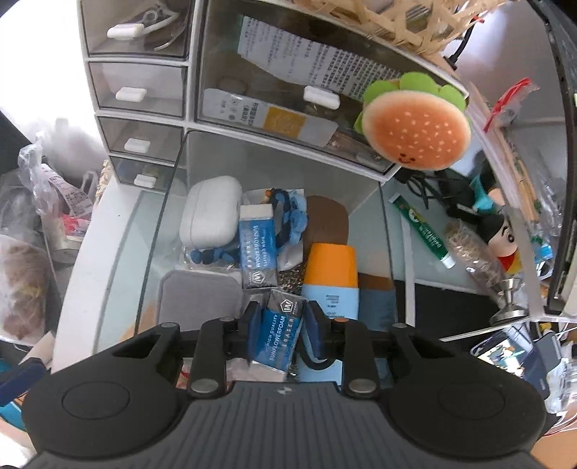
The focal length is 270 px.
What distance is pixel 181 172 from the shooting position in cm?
19.6

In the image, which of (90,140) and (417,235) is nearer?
(417,235)

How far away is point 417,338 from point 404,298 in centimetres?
19.3

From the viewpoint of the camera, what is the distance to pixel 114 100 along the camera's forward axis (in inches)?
5.07

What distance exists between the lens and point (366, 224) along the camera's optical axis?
0.287m

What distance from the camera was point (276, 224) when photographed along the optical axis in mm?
200

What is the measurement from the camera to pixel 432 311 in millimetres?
248

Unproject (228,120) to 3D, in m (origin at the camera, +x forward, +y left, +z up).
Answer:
(0.155, 0.036, 0.079)

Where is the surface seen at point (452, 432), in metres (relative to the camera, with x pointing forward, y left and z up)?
(0.035, -0.033, -0.038)

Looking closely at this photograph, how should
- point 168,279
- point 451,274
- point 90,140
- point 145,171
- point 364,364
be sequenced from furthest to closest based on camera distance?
point 90,140, point 451,274, point 145,171, point 168,279, point 364,364

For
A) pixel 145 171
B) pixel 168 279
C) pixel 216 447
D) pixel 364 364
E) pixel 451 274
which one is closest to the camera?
pixel 216 447

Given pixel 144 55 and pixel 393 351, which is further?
pixel 144 55

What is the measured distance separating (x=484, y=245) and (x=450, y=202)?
74 mm

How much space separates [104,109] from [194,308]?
0.494 feet

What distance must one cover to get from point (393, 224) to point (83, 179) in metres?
0.564

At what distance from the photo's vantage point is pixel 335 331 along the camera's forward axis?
0.310 feet

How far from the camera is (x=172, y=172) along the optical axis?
0.640 ft

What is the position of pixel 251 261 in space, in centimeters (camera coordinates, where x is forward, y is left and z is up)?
(18.8, 2.4, -1.2)

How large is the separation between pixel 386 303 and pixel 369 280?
0.029m

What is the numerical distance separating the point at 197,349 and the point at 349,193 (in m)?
0.174

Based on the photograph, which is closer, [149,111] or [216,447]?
[216,447]

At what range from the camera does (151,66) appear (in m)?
0.112

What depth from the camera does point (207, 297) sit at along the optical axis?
16.6 cm
